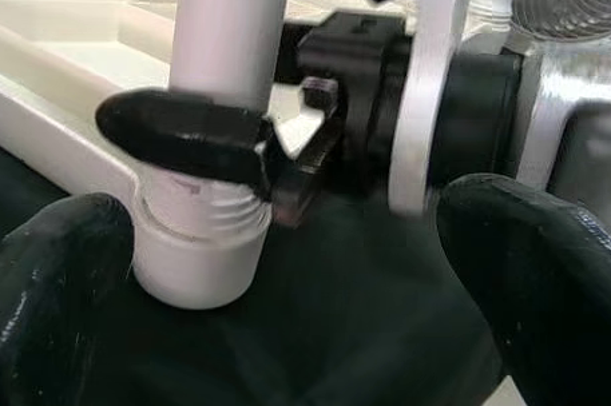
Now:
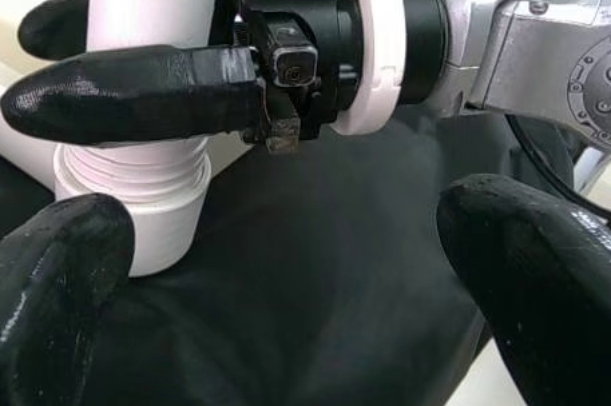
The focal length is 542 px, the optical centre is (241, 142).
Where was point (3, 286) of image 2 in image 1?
on the gripper
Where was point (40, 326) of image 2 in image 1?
on the gripper
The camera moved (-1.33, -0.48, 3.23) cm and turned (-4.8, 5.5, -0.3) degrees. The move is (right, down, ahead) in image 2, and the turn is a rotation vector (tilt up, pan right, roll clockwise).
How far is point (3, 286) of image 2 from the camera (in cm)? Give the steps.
Same point in image 1: it moves with the camera, so can't triangulate
Estimated depth: about 6.5 cm
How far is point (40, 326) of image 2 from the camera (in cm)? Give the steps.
Same point in image 1: it moves with the camera, so can't triangulate
Estimated depth: about 6.4 cm
